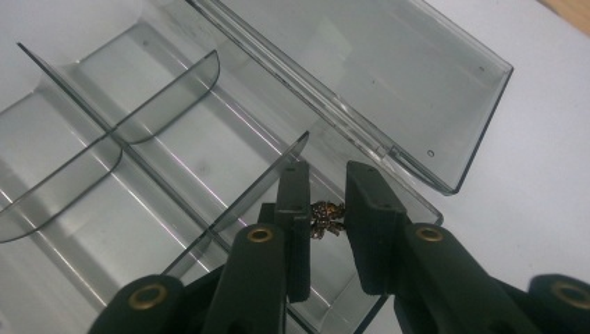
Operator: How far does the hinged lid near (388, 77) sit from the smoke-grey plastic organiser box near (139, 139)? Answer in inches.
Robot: 5.4
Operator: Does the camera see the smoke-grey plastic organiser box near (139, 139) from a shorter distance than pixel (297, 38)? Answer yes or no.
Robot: Yes
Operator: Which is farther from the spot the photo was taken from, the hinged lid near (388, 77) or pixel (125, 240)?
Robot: hinged lid near (388, 77)
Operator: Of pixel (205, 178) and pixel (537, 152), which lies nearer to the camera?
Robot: pixel (205, 178)
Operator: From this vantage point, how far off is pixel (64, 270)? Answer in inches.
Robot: 5.1
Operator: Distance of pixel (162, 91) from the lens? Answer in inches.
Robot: 5.2
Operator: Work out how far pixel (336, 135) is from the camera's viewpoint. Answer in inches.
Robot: 4.9
